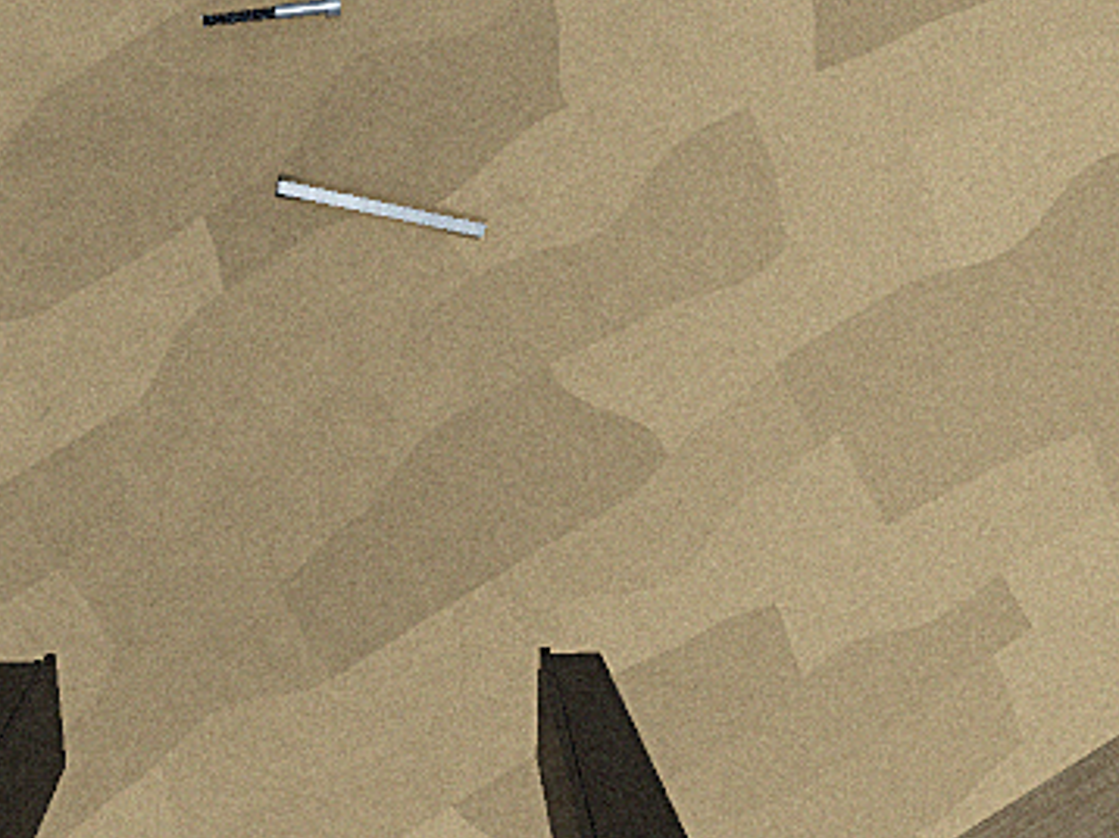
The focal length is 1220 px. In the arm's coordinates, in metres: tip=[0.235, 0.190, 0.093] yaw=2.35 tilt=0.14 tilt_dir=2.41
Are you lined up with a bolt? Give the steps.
Bolt: pixel (279, 10)
Spot straight below the gripper: (252, 328)
Gap right in the picture ≈ 0.008 m
Gap up in the picture ≈ 0.067 m
Picture right, in the arm's axes = (cos(yaw), sin(yaw)) = (cos(2.35), sin(2.35)) = (-0.703, 0.711)
Picture up, in the arm's axes = (-sin(yaw), cos(yaw)) = (-0.711, -0.703)
Move = gap right * picture right + gap up * picture up = 0.008 * (-0.703, 0.711) + 0.067 * (-0.711, -0.703) = (-0.053, -0.041) m
Target = tip + move = (0.235, 0.190) + (-0.053, -0.041) = (0.182, 0.149) m
Distance to move = sqrt((-0.053)^2 + (-0.041)^2) = 0.067 m
Lined up (within 0.02 m)? 0.067 >= 0.02, so no
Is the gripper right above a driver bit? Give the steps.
Driver bit: pixel (379, 207)
Spot straight below the gripper: (252, 328)
Gap right in the picture ≈ 0.027 m
Gap up in the picture ≈ 0.026 m
Picture right, in the arm's axes = (cos(yaw), sin(yaw)) = (cos(2.35), sin(2.35)) = (-0.703, 0.711)
Picture up, in the arm's axes = (-sin(yaw), cos(yaw)) = (-0.711, -0.703)
Move = gap right * picture right + gap up * picture up = 0.027 * (-0.703, 0.711) + 0.026 * (-0.711, -0.703) = (-0.037, 0.001) m
Target = tip + move = (0.235, 0.190) + (-0.037, 0.001) = (0.198, 0.191) m
Distance to move = sqrt((-0.037)^2 + 0.001^2) = 0.037 m
Lined up (within 0.02 m)? 0.037 >= 0.02, so no
